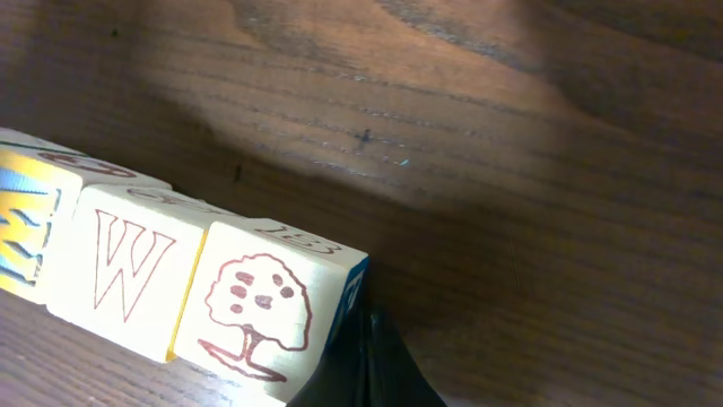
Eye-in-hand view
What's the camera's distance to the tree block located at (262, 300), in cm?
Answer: ~7.2 cm
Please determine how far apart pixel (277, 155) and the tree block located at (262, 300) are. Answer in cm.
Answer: ~4.6 cm
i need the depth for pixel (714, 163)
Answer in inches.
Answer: ~3.2 in
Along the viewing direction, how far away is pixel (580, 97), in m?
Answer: ~0.087 m
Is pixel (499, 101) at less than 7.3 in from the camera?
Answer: yes
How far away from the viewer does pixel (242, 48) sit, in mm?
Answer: ~106 mm
